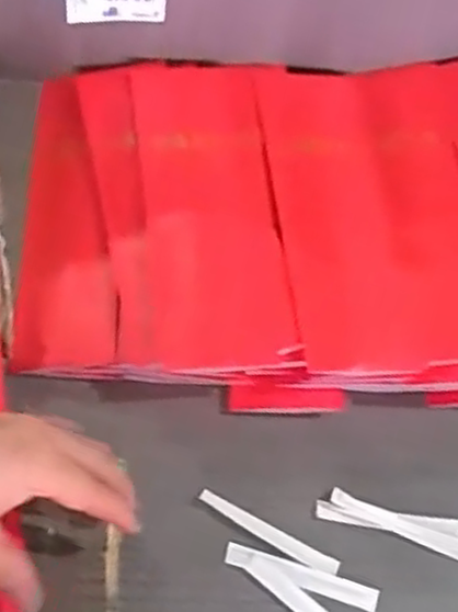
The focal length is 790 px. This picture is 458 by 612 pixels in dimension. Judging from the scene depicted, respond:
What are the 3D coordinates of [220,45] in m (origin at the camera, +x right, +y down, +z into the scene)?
(-0.008, -0.210, 0.652)

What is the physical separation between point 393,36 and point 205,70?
0.15m

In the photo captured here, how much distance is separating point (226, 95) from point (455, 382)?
0.941ft

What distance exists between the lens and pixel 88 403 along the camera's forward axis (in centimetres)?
51.7

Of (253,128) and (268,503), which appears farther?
(253,128)

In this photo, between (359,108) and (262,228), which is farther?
(359,108)

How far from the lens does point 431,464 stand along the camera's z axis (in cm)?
53.4

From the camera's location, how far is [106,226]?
0.56 m

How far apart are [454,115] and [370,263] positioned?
155 mm

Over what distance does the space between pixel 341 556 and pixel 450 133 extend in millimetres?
326

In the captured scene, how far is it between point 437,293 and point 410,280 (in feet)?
0.07

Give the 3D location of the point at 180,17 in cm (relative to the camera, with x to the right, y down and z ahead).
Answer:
(-3.9, -22.5, 62.9)

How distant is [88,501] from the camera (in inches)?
16.16

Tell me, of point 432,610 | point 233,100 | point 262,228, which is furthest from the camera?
point 233,100

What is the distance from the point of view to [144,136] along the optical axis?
1.965 ft

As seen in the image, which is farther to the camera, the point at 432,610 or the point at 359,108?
the point at 359,108

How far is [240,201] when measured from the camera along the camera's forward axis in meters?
0.59

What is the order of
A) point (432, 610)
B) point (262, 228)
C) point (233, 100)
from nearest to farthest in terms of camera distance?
point (432, 610)
point (262, 228)
point (233, 100)

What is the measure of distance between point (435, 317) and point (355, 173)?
13.5 cm

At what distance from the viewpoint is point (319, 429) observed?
0.54m

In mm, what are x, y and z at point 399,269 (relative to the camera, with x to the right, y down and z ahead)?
(115, -25, 559)

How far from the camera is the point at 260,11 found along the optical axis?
63.2 centimetres

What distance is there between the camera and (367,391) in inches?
21.57
